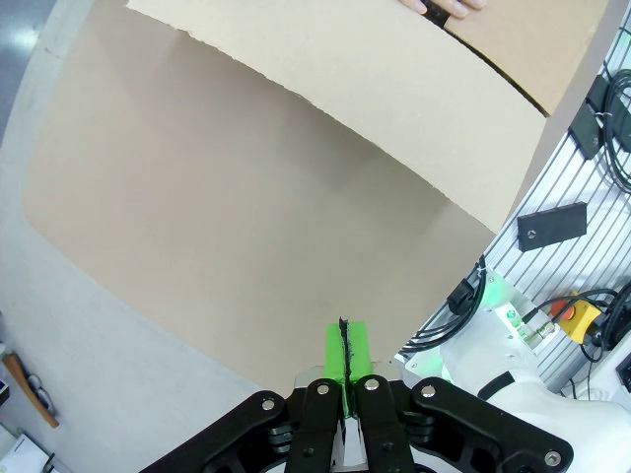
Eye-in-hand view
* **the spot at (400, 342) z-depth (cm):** 45.1
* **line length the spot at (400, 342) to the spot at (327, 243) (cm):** 16.9
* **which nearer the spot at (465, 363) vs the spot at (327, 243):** spot at (327, 243)
